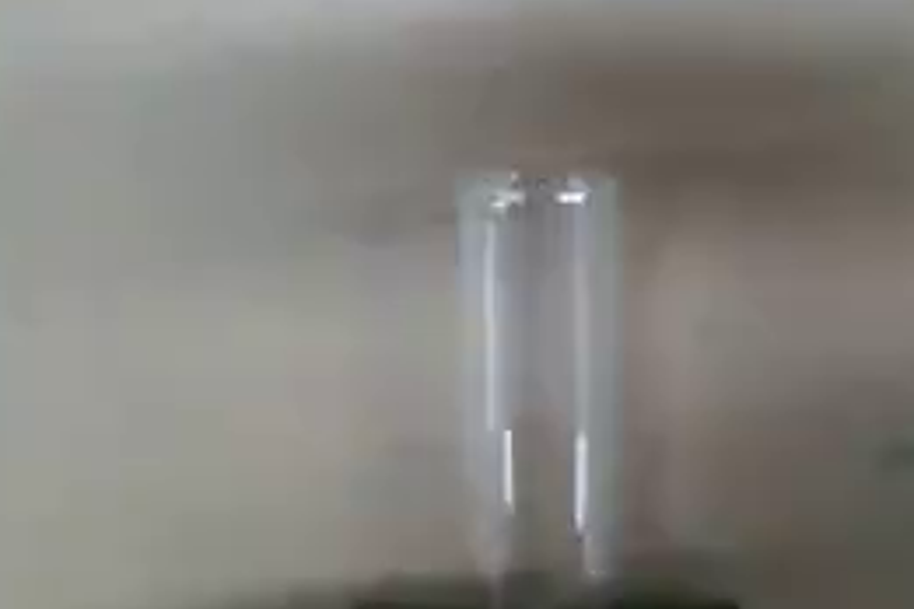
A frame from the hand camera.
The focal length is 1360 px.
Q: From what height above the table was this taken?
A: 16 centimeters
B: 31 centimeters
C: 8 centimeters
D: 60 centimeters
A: A: 16 centimeters
